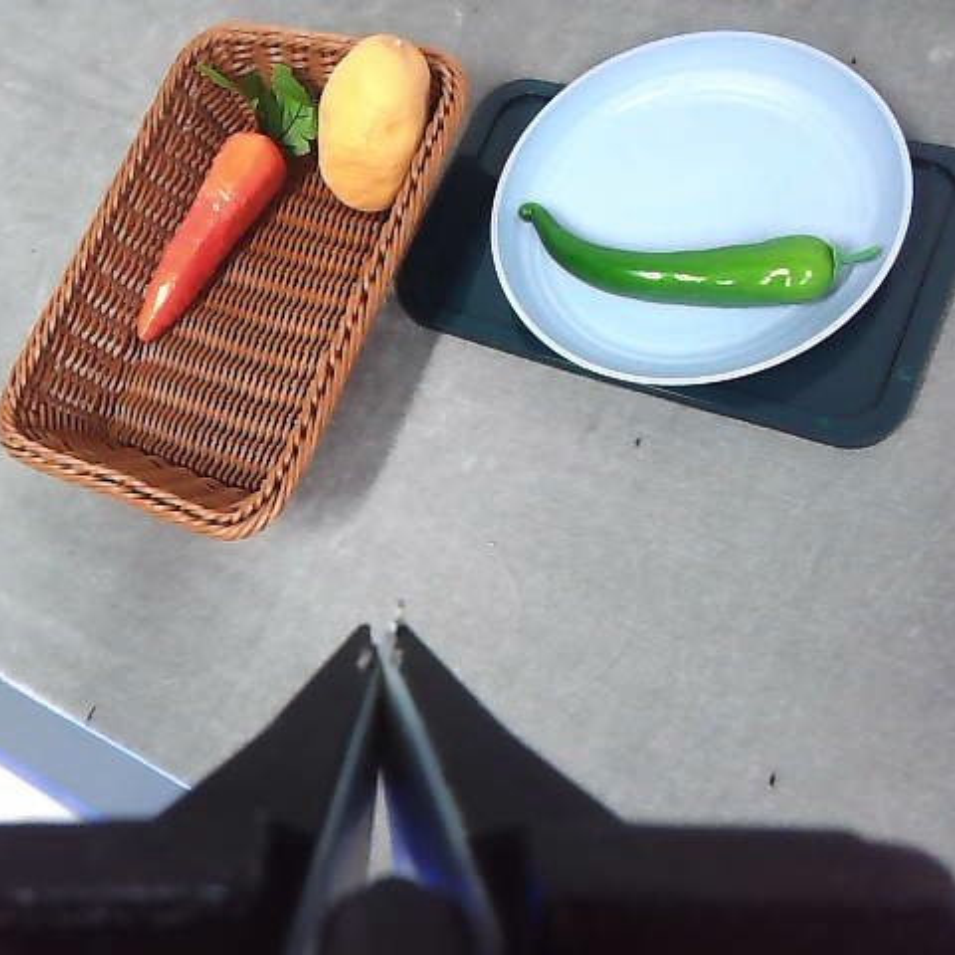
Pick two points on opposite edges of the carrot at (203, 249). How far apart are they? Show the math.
Actual size: about 13.3 cm
Opposite edges: (156, 337), (267, 135)
Size in pixels = sqrt((267 - 156)^2 + (337 - 135)^2) = 230 px
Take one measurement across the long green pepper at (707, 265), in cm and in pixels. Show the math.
Actual size: about 13.9 cm
Opposite edges: (543, 246), (834, 280)
Size in pixels = sqrt((834 - 543)^2 + (280 - 246)^2) = 293 px
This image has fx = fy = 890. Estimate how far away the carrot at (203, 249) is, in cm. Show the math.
Depth = focal length * actual size / size in pixels = 890 * 13.3 / 230 = 51.5 cm
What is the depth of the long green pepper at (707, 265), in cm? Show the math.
Depth = focal length * actual size / size in pixels = 890 * 13.9 / 293 = 42.2 cm
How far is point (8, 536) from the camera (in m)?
0.553
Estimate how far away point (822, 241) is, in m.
0.414
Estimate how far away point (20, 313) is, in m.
0.607
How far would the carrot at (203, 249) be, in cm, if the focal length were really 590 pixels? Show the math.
Depth = focal length * actual size / size in pixels = 590 * 13.3 / 230 = 34.1 cm
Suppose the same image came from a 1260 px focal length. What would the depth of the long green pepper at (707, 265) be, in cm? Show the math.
Depth = focal length * actual size / size in pixels = 1260 * 13.9 / 293 = 59.8 cm
